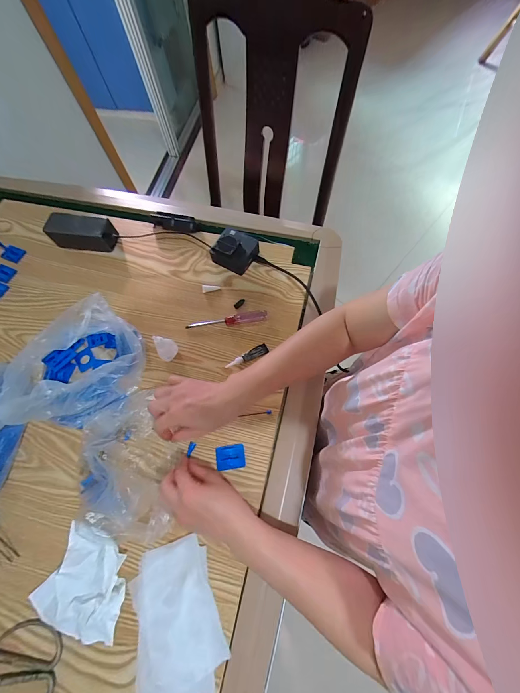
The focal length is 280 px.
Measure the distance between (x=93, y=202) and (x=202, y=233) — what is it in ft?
0.96

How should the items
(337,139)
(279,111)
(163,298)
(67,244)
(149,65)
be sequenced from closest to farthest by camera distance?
1. (163,298)
2. (67,244)
3. (279,111)
4. (337,139)
5. (149,65)

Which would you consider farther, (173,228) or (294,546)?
(173,228)

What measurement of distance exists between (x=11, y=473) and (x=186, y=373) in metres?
0.31

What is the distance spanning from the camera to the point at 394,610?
0.28 metres

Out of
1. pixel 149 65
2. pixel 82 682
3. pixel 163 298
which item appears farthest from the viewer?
pixel 149 65

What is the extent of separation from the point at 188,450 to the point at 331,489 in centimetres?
22.3

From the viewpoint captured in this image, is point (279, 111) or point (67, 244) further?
point (279, 111)

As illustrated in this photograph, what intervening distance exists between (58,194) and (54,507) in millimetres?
680

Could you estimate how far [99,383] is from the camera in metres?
0.43

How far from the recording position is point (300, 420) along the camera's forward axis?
477 mm

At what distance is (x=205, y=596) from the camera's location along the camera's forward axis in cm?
37.6

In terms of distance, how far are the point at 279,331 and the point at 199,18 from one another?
2.498 feet

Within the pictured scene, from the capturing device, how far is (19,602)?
1.268 ft

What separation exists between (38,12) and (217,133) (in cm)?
80.1

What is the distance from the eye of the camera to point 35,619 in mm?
379

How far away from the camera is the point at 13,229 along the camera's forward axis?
0.64 m

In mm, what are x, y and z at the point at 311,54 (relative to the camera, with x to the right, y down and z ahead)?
(180, -1015, 980)

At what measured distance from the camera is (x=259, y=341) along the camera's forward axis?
1.692 ft

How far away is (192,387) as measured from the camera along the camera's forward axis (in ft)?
1.27

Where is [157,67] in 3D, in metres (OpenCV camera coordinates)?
(-0.532, -1.452, 1.465)

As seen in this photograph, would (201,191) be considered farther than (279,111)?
Yes

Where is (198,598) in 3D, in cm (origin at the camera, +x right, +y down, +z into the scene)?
(-8.2, 33.6, 37.5)
